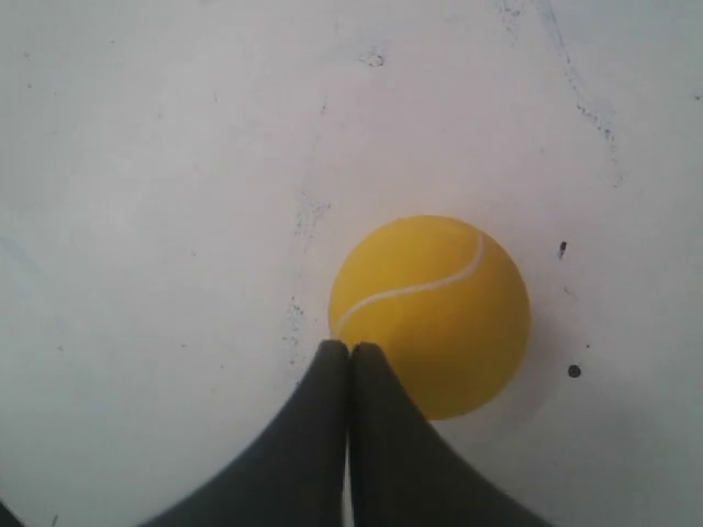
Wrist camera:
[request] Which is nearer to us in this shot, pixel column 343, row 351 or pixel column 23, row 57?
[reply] pixel column 343, row 351
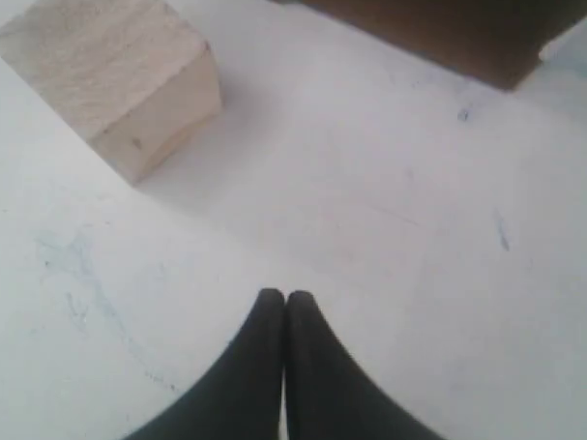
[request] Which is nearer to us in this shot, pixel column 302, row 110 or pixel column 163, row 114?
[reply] pixel column 163, row 114
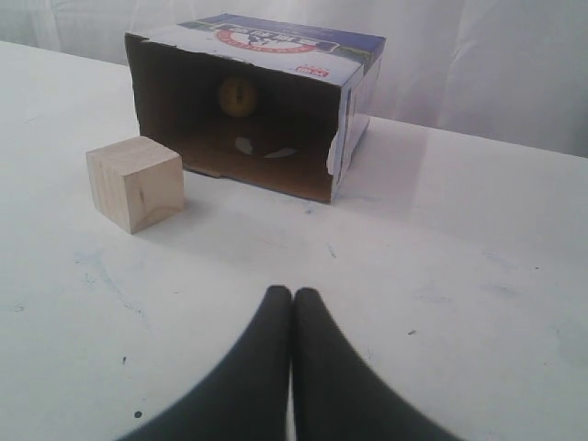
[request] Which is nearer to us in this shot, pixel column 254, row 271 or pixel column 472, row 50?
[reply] pixel column 254, row 271
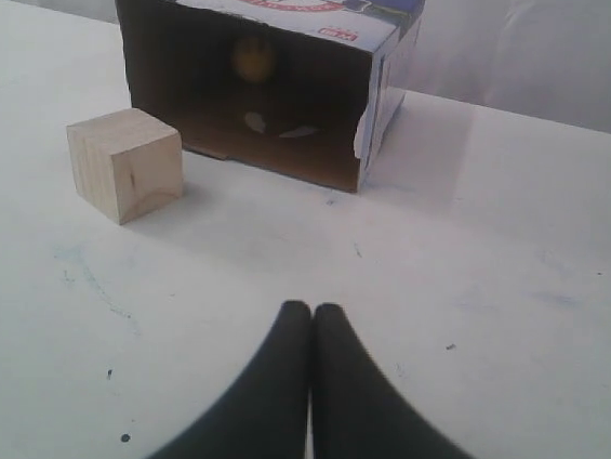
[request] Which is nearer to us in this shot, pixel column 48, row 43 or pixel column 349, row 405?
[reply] pixel column 349, row 405
